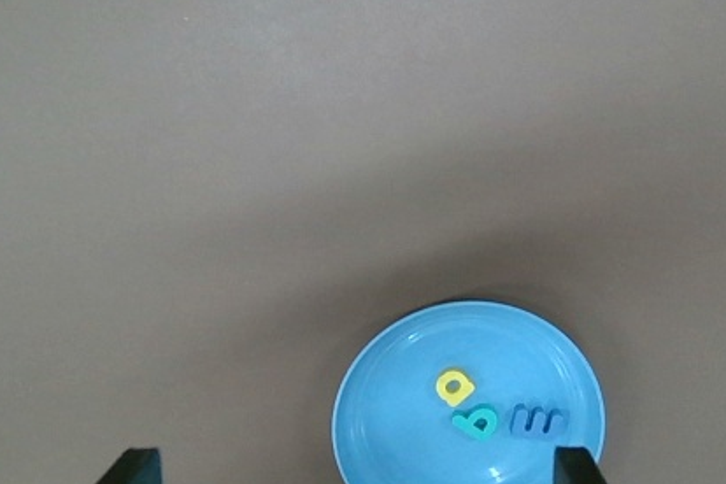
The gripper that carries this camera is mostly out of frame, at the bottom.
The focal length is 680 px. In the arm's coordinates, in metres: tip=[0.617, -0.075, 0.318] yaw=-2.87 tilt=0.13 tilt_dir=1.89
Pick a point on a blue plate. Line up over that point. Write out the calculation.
Blue plate: pixel (456, 405)
Where the gripper would land: (384, 197)
Offset right in the picture ≈ 0.050 m
Offset up in the picture ≈ -0.158 m
Picture right, in the arm's axes = (cos(yaw), sin(yaw)) = (cos(-2.87), sin(-2.87)) = (-0.963, -0.268)
Picture up, in the arm's axes = (-sin(yaw), cos(yaw)) = (0.268, -0.963)
Move = offset right · picture right + offset up · picture up = 0.050 · (-0.963, -0.268) + (-0.158) · (0.268, -0.963) = (-0.090, 0.139) m
Goal = tip + move = (0.617, -0.075) + (-0.090, 0.139) = (0.527, 0.064) m
Distance to move = √((-0.090)² + 0.139²) = 0.166 m
Already lined up (within 0.02 m)? 0.166 ≥ 0.02, so no
